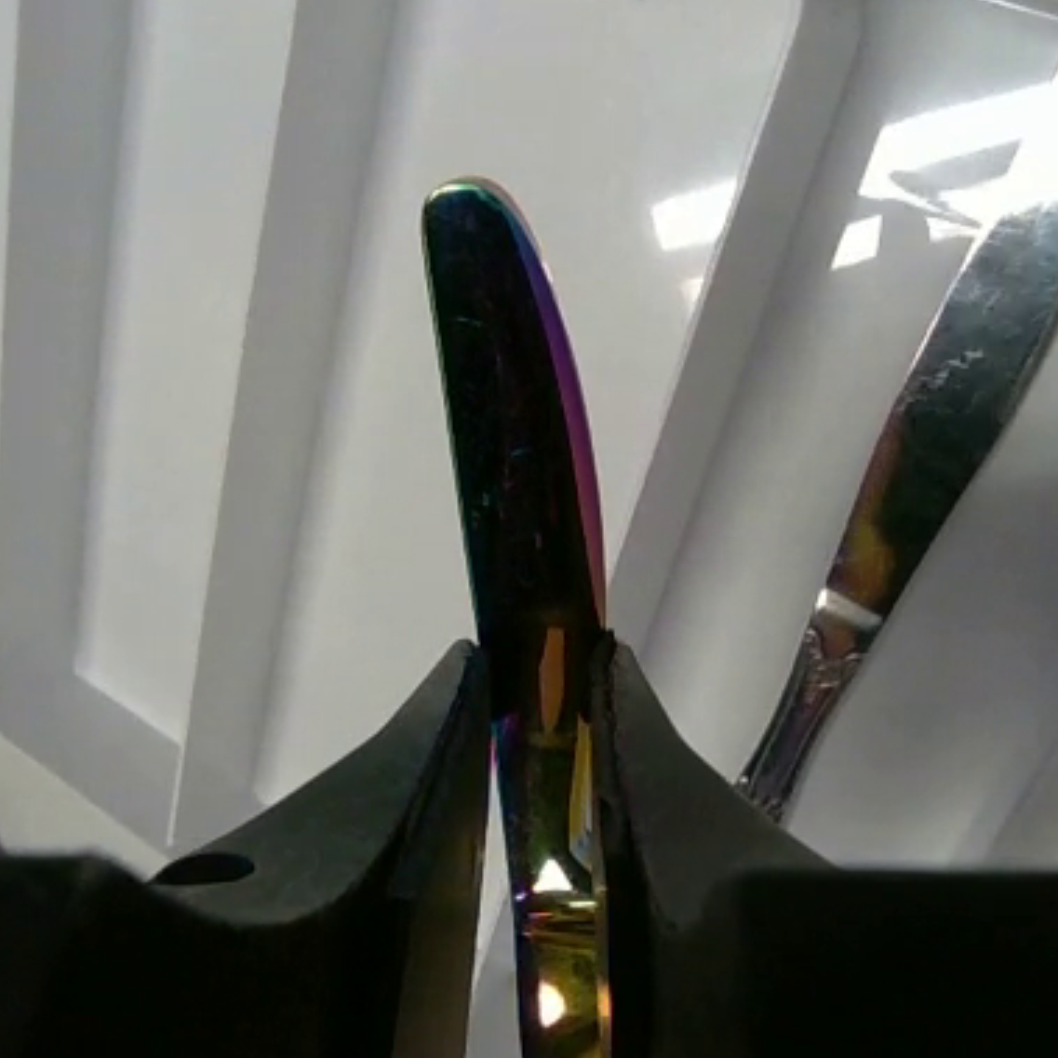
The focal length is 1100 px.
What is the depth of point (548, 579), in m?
0.14
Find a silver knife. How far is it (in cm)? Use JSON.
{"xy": [986, 341], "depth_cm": 20.2}
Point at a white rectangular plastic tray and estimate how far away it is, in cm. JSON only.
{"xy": [135, 107], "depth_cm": 27.7}
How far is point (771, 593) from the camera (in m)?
0.24
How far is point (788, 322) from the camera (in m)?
0.22
